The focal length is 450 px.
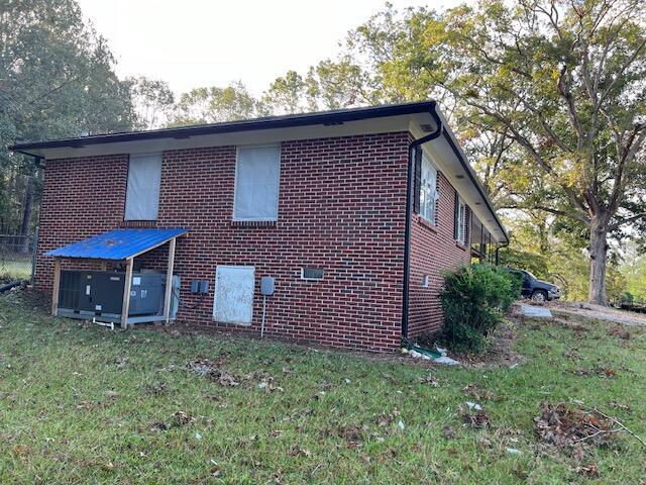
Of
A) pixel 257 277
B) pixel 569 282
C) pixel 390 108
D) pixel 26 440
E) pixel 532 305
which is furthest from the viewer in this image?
pixel 569 282

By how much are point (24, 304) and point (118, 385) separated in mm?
5982

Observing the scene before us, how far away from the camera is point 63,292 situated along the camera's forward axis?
844cm

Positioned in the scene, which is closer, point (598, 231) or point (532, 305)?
point (532, 305)

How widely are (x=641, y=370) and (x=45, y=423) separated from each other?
780 cm

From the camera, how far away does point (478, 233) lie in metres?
19.2

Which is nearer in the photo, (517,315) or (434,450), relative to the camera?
(434,450)

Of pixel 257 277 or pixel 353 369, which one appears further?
pixel 257 277

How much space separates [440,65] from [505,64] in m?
2.85

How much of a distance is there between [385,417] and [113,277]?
5749mm

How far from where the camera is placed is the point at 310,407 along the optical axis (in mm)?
4195

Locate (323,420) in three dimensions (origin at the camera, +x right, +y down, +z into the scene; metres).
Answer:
(0.00, 1.54, 3.88)

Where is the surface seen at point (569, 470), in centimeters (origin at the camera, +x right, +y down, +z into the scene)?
(175, 161, 320)

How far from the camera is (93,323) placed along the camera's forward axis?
25.6 ft

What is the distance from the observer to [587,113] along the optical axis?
22.4m

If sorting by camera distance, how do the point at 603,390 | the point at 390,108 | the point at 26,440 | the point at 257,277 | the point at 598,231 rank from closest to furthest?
the point at 26,440
the point at 603,390
the point at 390,108
the point at 257,277
the point at 598,231

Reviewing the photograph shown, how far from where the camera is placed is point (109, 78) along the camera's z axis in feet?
95.6

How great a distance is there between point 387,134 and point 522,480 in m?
5.36

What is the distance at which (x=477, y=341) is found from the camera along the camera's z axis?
24.4ft

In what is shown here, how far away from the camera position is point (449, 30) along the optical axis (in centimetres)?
1964

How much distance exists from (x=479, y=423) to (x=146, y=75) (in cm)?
4038

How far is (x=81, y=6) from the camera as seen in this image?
2561 cm

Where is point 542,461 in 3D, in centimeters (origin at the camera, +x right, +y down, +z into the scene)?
(162, 161, 332)
